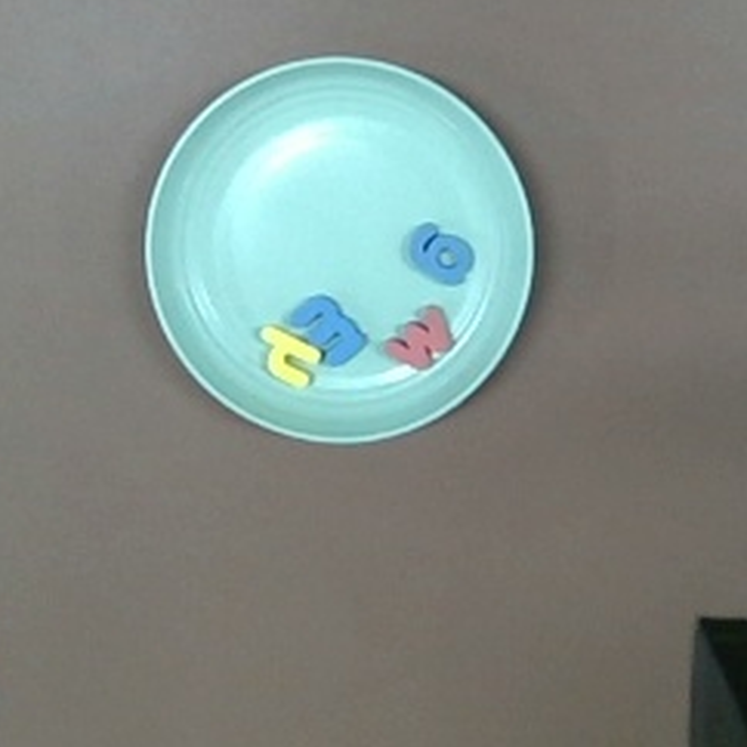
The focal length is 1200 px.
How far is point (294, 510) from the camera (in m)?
0.66
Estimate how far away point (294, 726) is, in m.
0.67
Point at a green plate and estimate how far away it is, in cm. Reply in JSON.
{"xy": [251, 214], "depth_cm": 63.4}
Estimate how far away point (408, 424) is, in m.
0.62
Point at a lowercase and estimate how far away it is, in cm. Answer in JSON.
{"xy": [424, 341], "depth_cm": 63.2}
